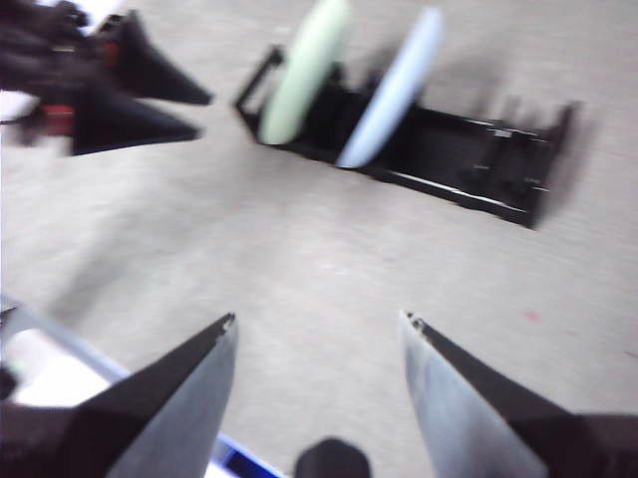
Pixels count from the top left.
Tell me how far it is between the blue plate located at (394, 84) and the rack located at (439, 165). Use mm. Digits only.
164
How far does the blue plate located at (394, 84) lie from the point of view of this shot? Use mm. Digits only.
421
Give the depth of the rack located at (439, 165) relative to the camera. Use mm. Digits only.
555
